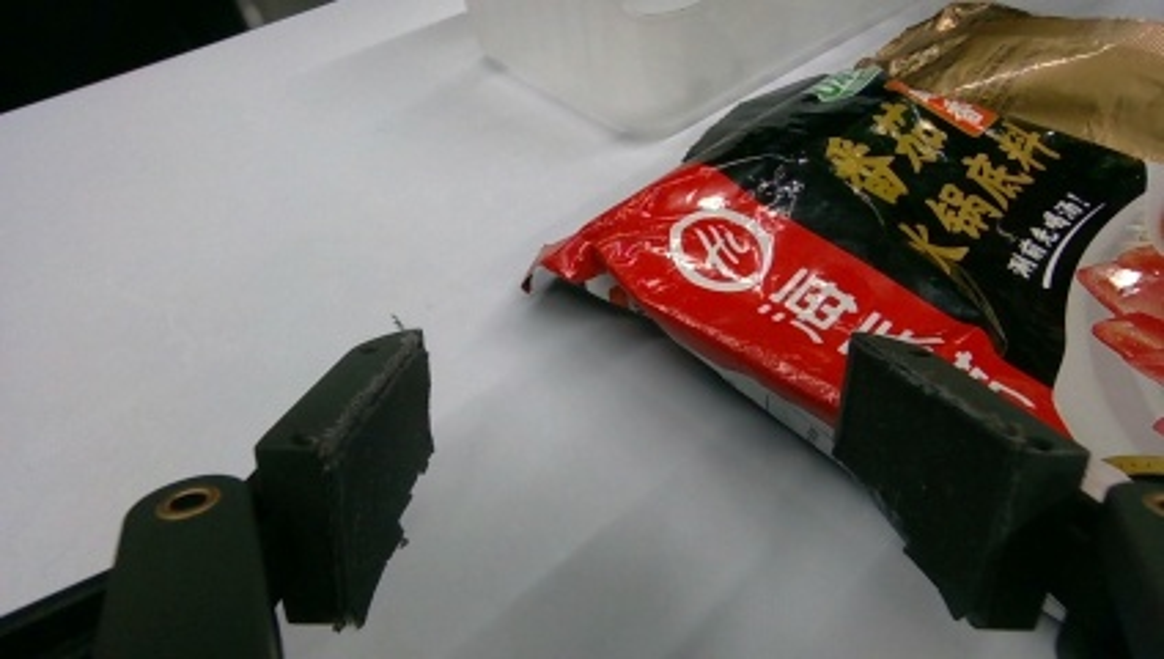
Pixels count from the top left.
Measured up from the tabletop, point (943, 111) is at 3.4cm.
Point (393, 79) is 0.0cm above the tabletop.
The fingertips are 4.4cm off the tabletop.
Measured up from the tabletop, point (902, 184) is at 3.2cm.
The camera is 13.6cm above the tabletop.
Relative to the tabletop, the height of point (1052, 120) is 2.9cm.
